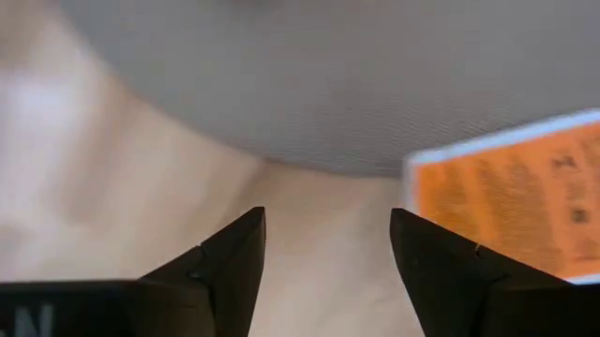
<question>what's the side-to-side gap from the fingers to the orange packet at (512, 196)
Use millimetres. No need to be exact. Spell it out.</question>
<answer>Seventy millimetres right.</answer>
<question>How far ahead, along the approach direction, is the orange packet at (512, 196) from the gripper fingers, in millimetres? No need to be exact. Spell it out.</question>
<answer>Nine millimetres.</answer>
